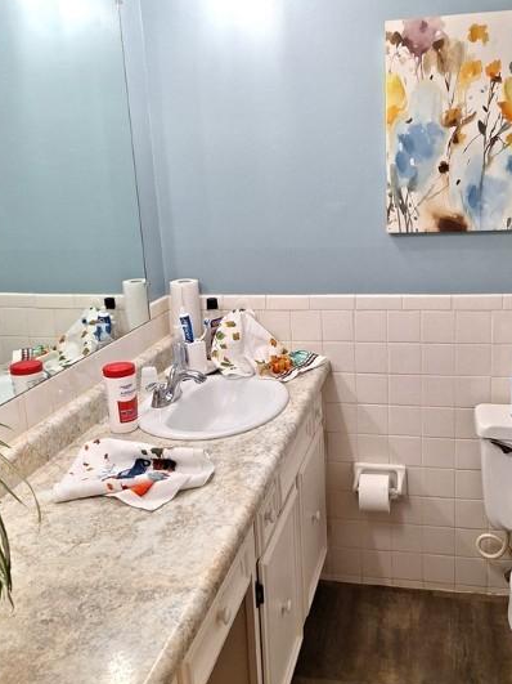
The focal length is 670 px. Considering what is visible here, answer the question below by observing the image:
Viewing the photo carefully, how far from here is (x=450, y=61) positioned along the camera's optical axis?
197 cm

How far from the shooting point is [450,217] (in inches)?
82.1

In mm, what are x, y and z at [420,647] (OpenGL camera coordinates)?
(527, -976, -2171)

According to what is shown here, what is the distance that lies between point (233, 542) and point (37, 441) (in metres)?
0.59

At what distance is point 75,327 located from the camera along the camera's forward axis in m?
1.91

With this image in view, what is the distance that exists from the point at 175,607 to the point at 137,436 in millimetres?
728

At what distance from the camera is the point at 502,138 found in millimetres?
1982

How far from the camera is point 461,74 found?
6.46 ft

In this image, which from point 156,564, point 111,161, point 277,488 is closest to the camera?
point 156,564

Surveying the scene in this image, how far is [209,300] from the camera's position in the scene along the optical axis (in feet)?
7.85

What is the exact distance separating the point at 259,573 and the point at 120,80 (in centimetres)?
153

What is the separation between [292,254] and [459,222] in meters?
0.56

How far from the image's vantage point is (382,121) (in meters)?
2.09

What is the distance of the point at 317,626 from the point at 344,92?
1.76 m

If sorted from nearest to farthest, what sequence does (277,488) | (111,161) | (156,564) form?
(156,564)
(277,488)
(111,161)

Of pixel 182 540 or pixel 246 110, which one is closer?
pixel 182 540

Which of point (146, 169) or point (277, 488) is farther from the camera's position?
point (146, 169)

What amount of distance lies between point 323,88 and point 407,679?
1842 millimetres

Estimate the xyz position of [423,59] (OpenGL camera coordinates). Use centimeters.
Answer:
(51, 85, -199)

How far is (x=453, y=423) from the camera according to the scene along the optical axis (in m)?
2.26

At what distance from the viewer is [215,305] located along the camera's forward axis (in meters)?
2.39

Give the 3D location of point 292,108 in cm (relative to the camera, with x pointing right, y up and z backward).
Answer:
(12, 75, -216)
